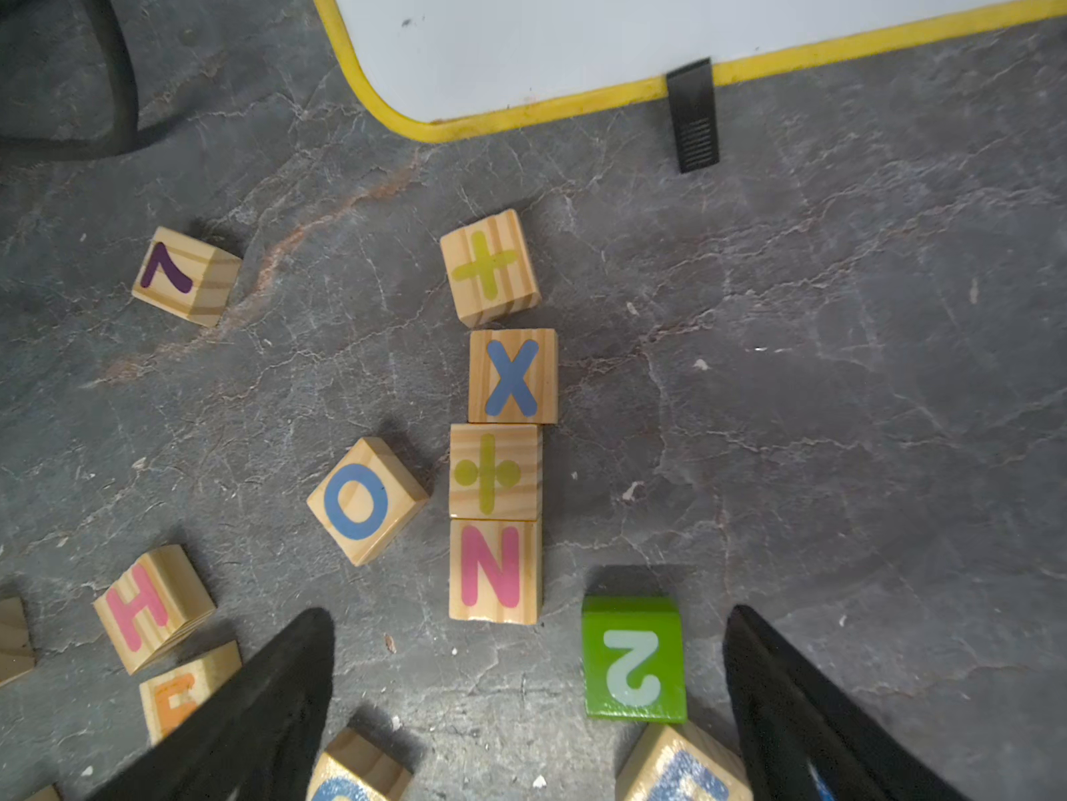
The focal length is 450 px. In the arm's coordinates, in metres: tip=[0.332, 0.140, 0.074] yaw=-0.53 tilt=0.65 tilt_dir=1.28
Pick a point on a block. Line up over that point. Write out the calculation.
Block: at (369, 496)
Spot straight below the gripper: (564, 575)
Offset right in the picture ≈ -0.066 m
Offset up in the picture ≈ 0.025 m
Picture right, in the arm's axes = (cos(yaw), sin(yaw)) = (cos(-0.53), sin(-0.53)) = (0.863, -0.506)
Picture up, in the arm's axes = (-sin(yaw), cos(yaw)) = (0.506, 0.863)
Move = offset right × picture right + offset up × picture up = -0.066 × (0.863, -0.506) + 0.025 × (0.506, 0.863) = (-0.044, 0.055) m
New position = tip + move = (0.332, 0.140) + (-0.044, 0.055) = (0.288, 0.195) m
Length of the move = √((-0.044)² + 0.055²) = 0.070 m
Lined up to begin with (within 0.02 m)? 0.070 ≥ 0.02, so no
